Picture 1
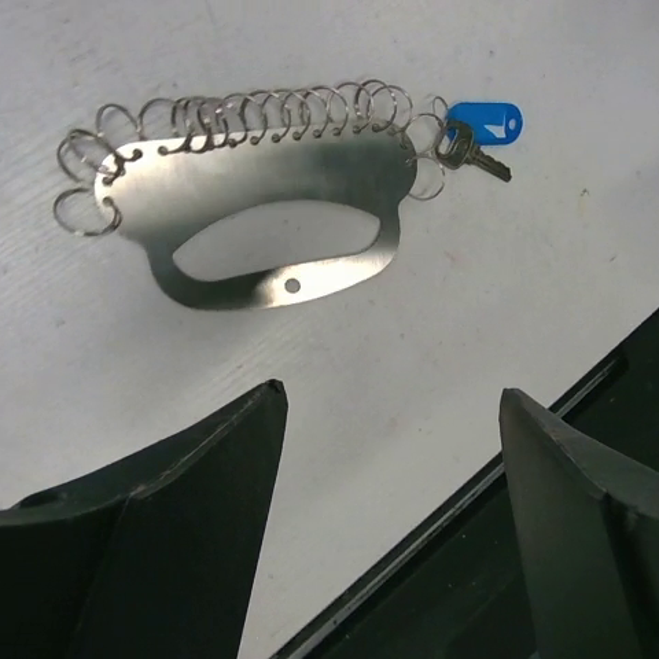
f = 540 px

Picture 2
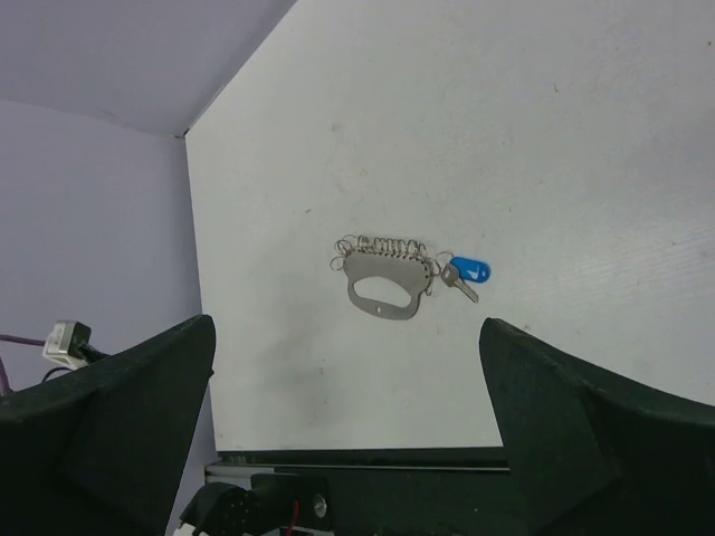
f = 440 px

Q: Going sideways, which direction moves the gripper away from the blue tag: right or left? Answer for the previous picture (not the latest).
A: left
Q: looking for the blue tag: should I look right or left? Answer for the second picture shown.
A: right
